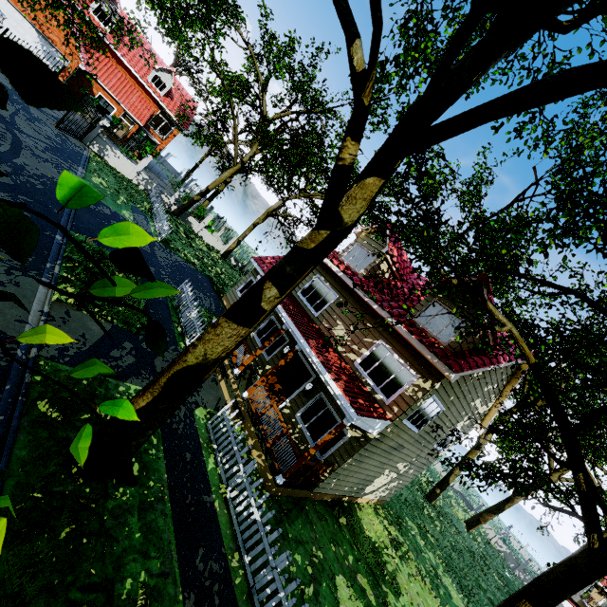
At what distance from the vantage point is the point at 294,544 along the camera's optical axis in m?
7.99

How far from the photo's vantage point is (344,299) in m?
13.2

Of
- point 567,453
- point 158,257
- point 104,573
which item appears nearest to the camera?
point 104,573

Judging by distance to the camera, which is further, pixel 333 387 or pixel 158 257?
pixel 158 257

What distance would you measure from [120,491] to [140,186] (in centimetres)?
2488

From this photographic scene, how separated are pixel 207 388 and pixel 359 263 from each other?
8343 mm

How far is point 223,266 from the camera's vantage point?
27219 millimetres

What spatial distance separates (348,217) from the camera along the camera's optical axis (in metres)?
5.74

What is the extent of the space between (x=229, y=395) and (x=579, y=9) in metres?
11.2

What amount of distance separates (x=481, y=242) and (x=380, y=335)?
4.54 meters

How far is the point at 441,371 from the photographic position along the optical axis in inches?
368

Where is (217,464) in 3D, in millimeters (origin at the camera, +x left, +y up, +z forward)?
(2257, -4227, 7980)

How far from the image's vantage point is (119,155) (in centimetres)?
2272

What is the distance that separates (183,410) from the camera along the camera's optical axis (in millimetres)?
8539

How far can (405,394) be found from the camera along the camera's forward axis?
9.94 m

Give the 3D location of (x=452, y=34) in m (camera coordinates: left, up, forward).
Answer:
(-4.05, 7.30, 8.23)

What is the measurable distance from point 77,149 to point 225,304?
1344cm

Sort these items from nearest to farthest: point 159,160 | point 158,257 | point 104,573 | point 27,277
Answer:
point 104,573, point 27,277, point 158,257, point 159,160

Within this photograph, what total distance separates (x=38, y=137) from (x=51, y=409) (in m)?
16.4

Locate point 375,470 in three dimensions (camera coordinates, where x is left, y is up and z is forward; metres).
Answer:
(-2.77, -6.48, 11.75)

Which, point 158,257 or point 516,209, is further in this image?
point 158,257

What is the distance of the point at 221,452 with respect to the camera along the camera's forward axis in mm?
8102

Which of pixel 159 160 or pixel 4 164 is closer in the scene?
pixel 4 164
